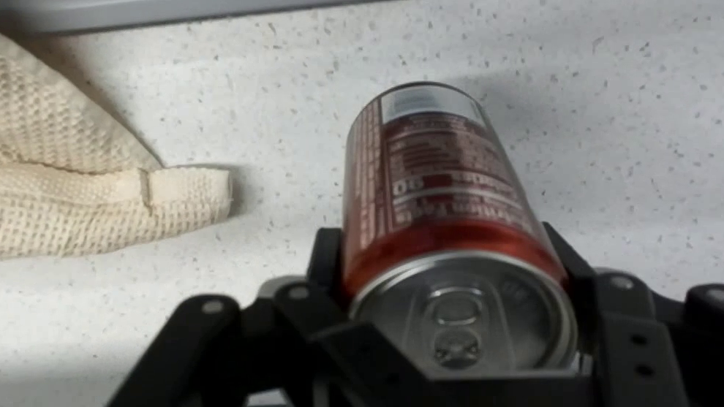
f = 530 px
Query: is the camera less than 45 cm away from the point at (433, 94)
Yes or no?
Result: Yes.
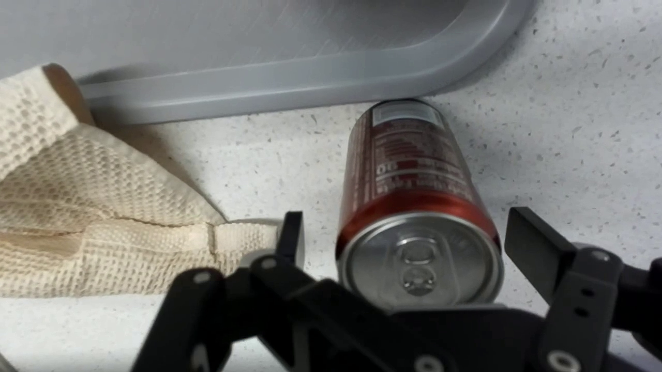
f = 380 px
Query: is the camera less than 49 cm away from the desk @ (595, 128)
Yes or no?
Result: Yes.
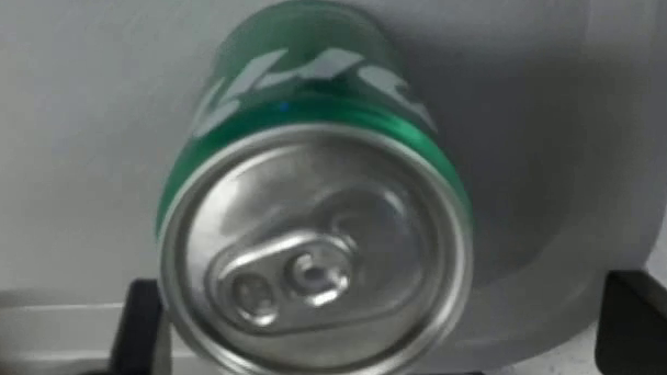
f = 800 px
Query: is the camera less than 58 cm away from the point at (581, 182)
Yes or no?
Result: Yes.
